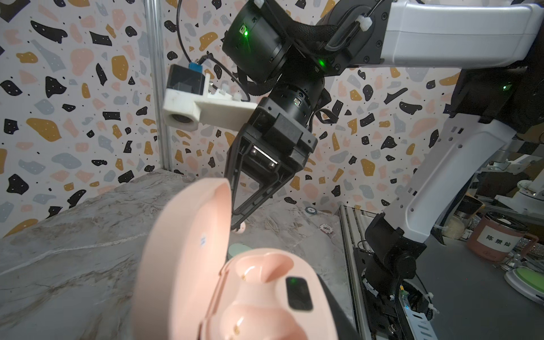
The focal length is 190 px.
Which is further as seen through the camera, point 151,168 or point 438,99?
point 151,168

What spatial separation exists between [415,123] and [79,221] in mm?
947

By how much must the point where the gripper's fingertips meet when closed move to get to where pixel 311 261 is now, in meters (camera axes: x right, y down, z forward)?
(0.103, 0.131, 0.355)

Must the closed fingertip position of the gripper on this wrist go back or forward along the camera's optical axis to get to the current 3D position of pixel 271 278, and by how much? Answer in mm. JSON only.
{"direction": "back", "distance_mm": 17}

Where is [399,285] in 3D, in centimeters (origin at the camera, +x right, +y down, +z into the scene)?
(24.9, 18.7, 35.9)

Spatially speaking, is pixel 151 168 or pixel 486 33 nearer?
pixel 486 33

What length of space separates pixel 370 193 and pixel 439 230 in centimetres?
22.5

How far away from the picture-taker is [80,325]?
27.8 cm

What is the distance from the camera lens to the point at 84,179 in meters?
0.537

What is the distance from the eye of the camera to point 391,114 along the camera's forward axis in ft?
1.907

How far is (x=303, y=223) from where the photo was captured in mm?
577

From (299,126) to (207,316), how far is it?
5.90 inches

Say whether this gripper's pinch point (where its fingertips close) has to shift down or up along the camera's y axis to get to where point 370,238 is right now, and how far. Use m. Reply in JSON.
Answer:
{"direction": "down", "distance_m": 0.060}

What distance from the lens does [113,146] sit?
59.6 centimetres

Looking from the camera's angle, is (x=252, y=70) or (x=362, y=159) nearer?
(x=252, y=70)

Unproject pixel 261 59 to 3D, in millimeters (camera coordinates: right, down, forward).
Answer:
(-8, -124, 209)

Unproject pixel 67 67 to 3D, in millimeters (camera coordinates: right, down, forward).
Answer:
(-478, -251, 451)

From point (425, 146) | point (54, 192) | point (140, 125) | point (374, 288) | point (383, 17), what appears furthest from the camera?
point (140, 125)

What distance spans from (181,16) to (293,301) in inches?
32.34

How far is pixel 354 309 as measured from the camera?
1.201 ft

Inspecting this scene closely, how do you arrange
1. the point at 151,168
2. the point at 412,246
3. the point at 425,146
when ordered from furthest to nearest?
the point at 151,168 > the point at 425,146 > the point at 412,246

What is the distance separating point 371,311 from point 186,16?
2.941 ft

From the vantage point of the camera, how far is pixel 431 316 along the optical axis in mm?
365

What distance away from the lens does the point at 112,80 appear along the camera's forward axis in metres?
0.552

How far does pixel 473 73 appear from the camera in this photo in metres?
0.274

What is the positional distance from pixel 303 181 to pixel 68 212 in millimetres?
686

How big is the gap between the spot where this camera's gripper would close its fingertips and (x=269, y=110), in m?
0.128
